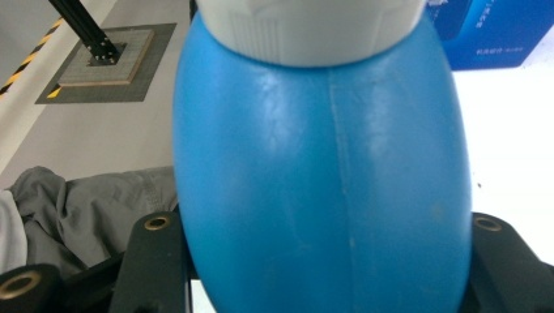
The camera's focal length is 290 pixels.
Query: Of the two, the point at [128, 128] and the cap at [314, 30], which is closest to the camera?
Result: The cap at [314, 30].
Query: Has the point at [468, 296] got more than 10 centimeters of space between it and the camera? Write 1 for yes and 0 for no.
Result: 0
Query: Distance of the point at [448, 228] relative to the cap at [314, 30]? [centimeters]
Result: 4.7 centimeters.
